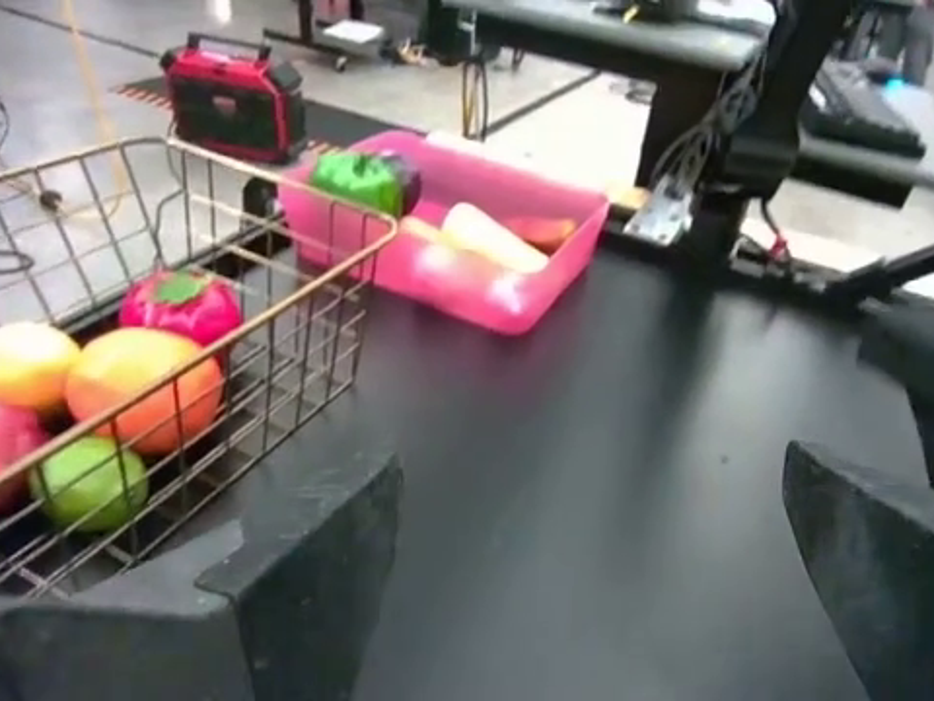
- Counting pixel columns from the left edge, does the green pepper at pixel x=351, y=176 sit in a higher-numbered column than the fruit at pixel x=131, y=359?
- yes
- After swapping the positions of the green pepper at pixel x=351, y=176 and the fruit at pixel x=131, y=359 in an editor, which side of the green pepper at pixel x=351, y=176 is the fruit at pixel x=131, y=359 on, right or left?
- right
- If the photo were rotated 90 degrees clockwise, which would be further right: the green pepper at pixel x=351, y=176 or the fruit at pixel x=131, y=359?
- the green pepper
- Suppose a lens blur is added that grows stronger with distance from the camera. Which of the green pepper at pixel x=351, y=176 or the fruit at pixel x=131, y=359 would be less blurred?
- the fruit
